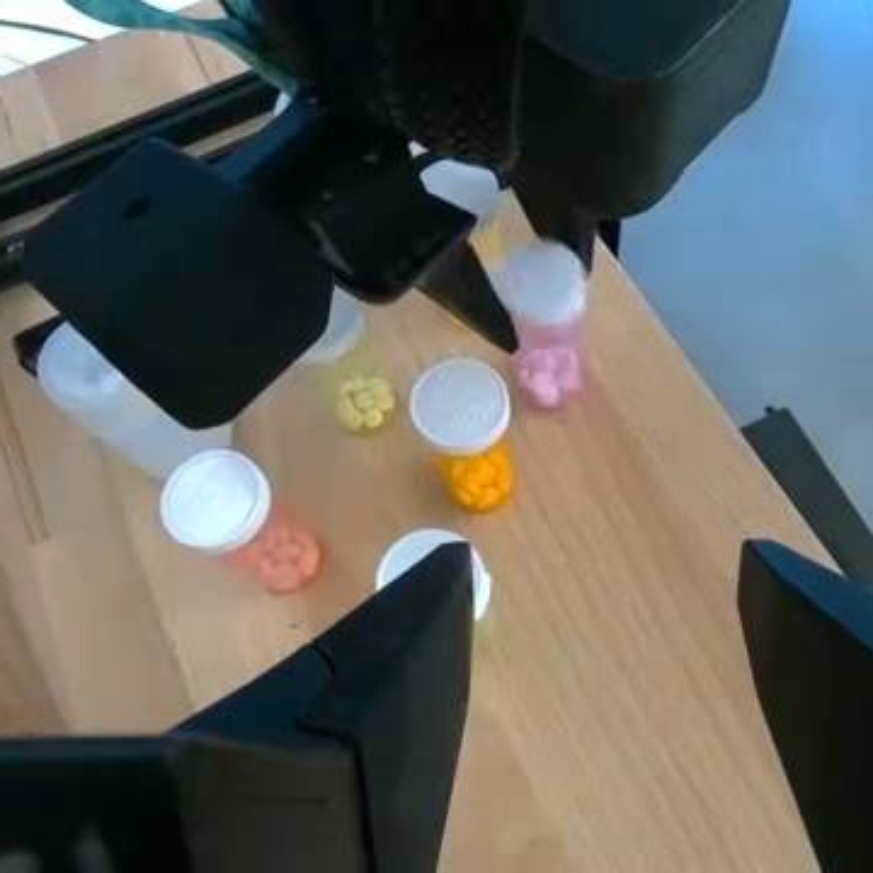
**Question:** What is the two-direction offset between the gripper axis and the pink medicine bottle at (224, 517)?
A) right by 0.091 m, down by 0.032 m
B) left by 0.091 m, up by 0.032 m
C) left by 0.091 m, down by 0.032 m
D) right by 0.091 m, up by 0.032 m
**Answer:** C

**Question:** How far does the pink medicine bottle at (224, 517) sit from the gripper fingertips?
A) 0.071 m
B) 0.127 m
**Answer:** B

